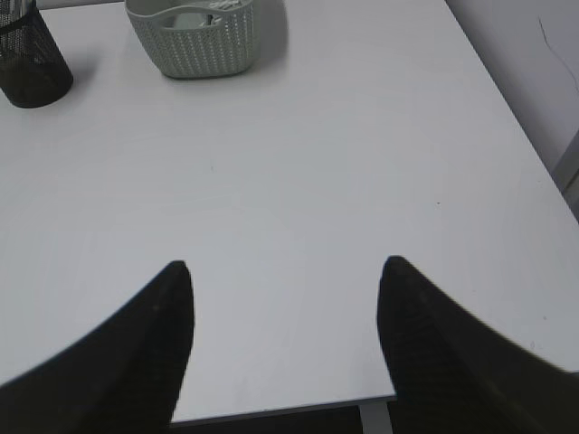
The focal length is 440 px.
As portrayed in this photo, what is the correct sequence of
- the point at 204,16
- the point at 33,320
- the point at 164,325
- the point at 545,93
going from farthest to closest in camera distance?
1. the point at 204,16
2. the point at 545,93
3. the point at 33,320
4. the point at 164,325

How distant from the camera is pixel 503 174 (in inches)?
16.70

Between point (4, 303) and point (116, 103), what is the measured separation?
0.822 feet

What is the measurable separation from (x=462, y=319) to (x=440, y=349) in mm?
10

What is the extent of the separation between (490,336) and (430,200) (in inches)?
13.52

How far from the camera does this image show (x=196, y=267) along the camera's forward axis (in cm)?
38.3

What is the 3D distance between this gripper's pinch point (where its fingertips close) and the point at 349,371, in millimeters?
230

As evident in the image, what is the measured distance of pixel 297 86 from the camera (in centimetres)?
52.0

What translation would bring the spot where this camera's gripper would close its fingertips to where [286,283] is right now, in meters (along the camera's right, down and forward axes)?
(-0.003, 0.044, 0.247)

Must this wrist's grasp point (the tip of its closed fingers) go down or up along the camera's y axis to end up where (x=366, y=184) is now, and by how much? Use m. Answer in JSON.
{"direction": "up", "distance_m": 0.040}

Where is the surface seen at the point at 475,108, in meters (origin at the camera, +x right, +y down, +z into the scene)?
(0.198, -0.099, 0.481)

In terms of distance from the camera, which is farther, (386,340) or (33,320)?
(33,320)

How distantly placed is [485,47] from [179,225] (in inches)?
17.61

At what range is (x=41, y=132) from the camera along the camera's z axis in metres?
0.499

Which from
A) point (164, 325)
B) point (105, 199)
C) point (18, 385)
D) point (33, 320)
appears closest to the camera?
point (18, 385)

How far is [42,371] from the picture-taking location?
0.235 ft

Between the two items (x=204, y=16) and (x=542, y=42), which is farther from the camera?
(x=204, y=16)

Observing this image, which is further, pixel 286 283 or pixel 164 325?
pixel 286 283

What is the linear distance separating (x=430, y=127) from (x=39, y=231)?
0.397 metres

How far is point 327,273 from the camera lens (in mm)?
371

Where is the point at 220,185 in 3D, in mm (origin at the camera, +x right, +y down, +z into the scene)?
(-70, -14, 436)

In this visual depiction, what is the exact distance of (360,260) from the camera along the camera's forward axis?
0.377 meters

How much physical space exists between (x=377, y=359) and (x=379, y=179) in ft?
0.564

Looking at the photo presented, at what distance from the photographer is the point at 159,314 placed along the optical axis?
93 mm

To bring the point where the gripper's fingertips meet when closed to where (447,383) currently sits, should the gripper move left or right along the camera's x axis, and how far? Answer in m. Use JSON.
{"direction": "right", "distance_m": 0.028}

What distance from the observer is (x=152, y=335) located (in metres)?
0.089

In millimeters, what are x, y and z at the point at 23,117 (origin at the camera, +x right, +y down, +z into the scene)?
(-309, -95, 516)
